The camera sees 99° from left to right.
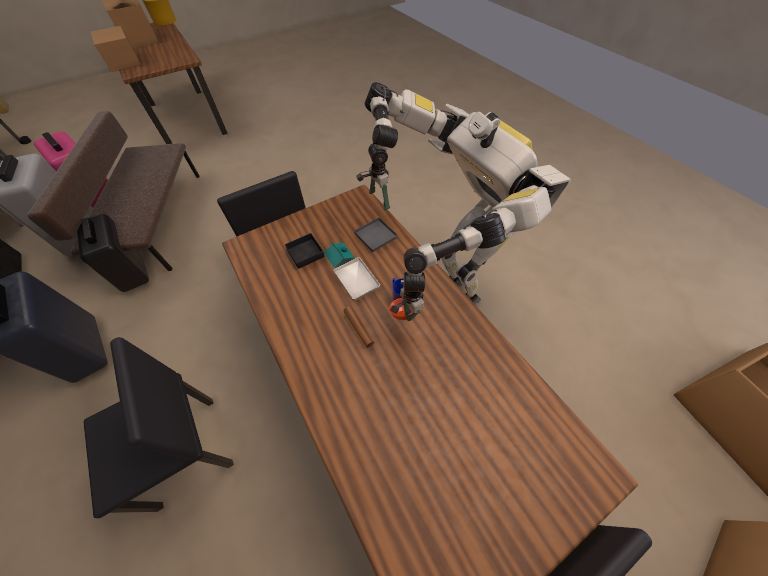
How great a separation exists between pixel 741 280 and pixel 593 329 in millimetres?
1373

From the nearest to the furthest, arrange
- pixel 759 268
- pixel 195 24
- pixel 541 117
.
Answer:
pixel 759 268 → pixel 541 117 → pixel 195 24

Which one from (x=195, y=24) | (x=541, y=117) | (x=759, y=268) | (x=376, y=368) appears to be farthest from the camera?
(x=195, y=24)

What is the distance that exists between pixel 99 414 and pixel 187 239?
1669 millimetres

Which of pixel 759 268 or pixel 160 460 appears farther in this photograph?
pixel 759 268

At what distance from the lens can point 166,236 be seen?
2904 mm

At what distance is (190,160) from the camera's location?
3.20 m

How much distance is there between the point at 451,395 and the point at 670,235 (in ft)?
9.20

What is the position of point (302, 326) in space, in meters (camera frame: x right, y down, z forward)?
(-0.389, 0.184, 1.563)

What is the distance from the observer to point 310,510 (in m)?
1.77

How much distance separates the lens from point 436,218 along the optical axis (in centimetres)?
299.2

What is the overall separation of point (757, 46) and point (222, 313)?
6.31 m

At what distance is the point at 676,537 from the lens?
1.69 metres

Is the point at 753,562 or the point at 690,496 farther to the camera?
the point at 690,496

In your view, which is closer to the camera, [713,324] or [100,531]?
[100,531]

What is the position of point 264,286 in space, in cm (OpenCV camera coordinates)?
(-61.9, -0.8, 169.4)

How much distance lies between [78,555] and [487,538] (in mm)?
2063

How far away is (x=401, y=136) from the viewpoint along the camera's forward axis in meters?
3.73

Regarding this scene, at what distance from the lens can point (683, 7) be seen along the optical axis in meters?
4.07

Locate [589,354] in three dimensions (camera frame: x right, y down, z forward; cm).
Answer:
(141.1, 45.7, 224.7)

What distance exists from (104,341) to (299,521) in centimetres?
187.1

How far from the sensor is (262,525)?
173.6cm

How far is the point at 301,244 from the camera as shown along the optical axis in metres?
1.85
